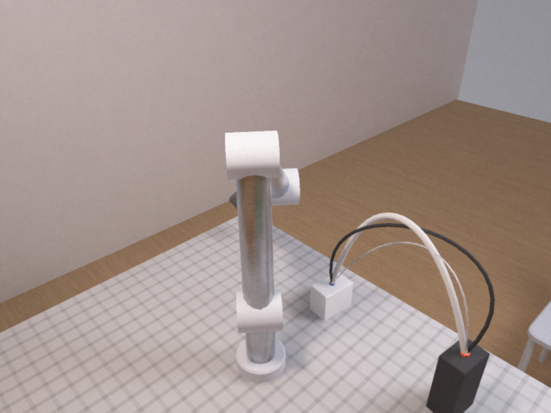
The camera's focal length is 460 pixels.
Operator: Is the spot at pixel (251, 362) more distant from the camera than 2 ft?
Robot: yes
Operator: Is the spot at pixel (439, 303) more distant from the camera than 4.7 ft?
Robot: yes
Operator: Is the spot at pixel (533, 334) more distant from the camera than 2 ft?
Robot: yes
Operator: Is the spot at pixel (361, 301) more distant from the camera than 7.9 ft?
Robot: no
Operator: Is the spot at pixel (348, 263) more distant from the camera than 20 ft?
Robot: no
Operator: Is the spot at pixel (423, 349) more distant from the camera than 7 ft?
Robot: no
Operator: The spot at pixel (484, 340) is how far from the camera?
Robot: 7.2 ft
